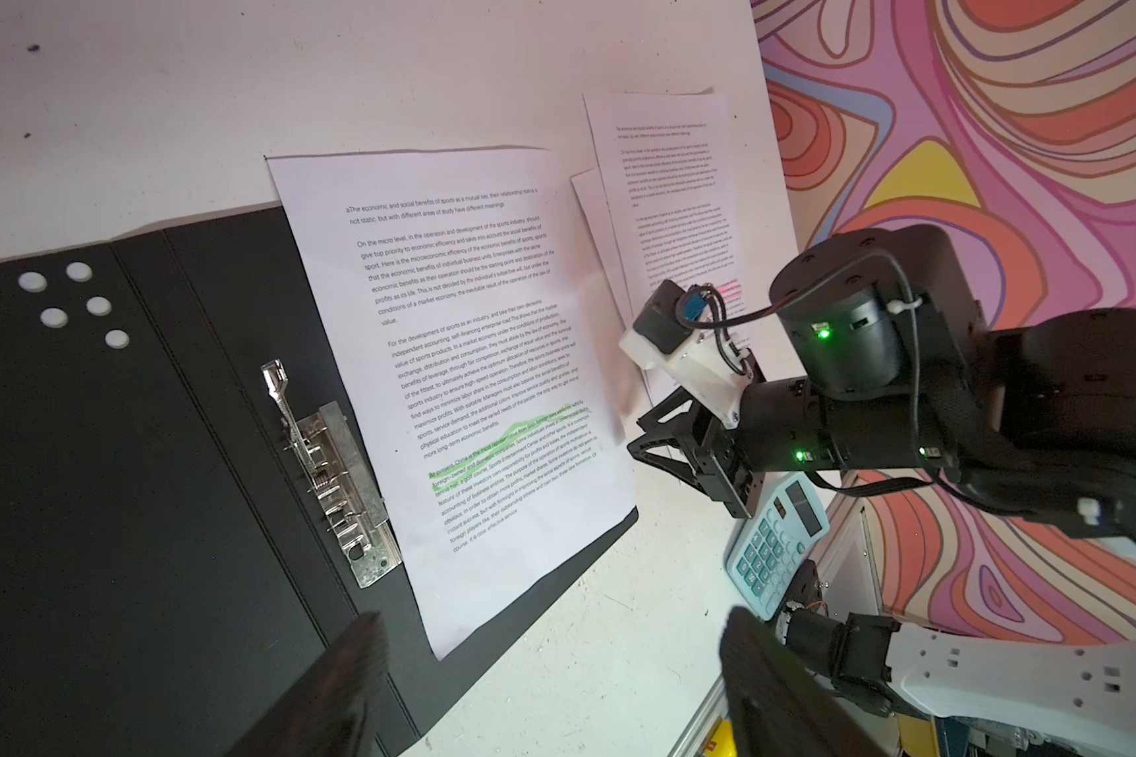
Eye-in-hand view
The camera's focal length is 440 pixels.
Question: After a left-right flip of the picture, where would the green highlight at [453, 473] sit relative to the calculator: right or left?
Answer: Right.

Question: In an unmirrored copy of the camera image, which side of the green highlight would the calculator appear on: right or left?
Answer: Right.

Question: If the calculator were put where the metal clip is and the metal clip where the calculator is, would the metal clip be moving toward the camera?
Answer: No.

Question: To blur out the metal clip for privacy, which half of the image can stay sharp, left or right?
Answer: Right.

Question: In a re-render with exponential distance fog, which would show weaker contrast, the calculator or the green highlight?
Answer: The calculator.

